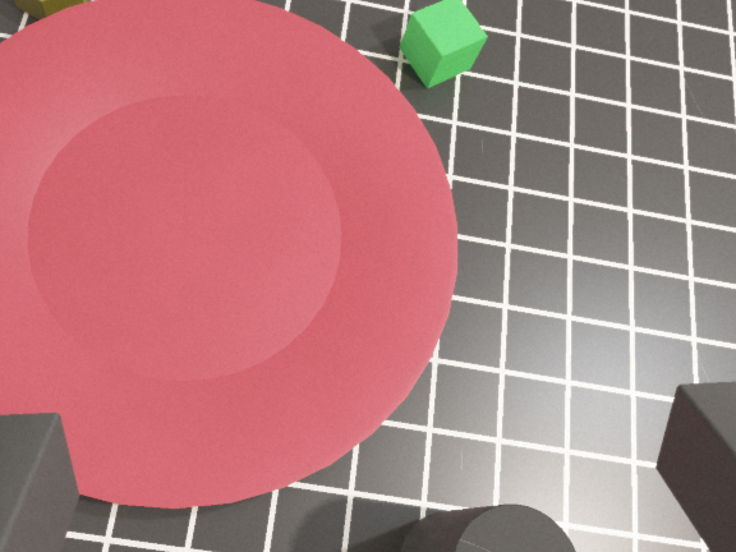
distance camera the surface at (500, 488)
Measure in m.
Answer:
Roughly 0.305 meters.
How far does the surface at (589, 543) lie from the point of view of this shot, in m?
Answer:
Somewhere near 0.305 meters.
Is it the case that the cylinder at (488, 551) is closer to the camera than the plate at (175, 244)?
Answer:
Yes.
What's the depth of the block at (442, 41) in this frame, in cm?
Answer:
Looks like 34.4 centimeters.
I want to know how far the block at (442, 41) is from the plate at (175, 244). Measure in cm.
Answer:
I'd say 15.6 centimeters.
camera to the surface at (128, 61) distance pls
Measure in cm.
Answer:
Depth: 32.7 centimeters.
